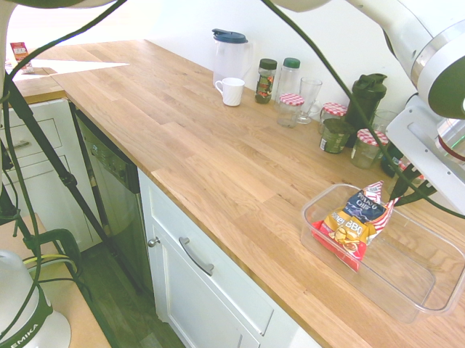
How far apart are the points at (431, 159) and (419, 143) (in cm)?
3.0
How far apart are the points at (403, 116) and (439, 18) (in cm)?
17.8
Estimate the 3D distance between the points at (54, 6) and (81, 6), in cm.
4.4
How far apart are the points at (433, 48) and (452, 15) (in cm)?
4.0
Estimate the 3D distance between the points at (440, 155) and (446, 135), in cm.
5.0
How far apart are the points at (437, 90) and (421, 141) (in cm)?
17.3
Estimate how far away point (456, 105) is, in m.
0.28
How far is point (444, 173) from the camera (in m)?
0.41
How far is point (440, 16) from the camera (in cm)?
30.2
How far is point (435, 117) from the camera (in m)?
0.41
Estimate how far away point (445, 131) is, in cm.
37.6
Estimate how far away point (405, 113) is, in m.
0.45
